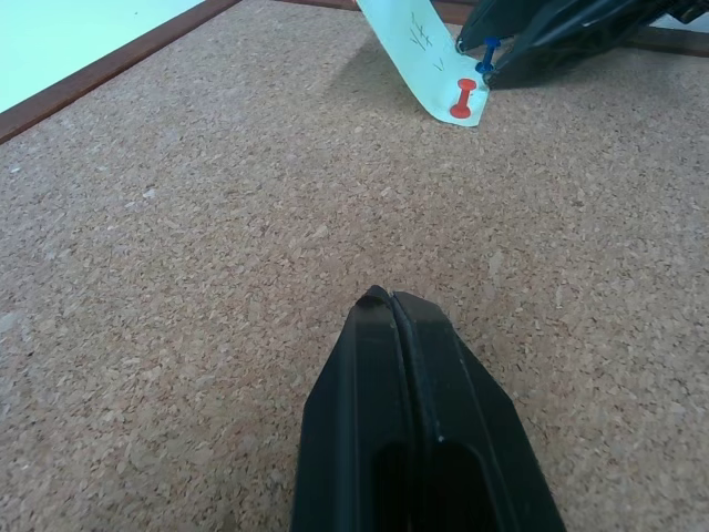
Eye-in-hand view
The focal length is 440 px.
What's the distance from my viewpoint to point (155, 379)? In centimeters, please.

9.9 centimeters

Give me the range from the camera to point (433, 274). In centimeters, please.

11.4 centimeters

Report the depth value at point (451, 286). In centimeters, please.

11.1 centimeters

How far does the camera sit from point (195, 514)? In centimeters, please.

8.1 centimeters

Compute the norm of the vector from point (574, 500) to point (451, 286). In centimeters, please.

5.2 centimeters

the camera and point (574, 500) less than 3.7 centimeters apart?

nope

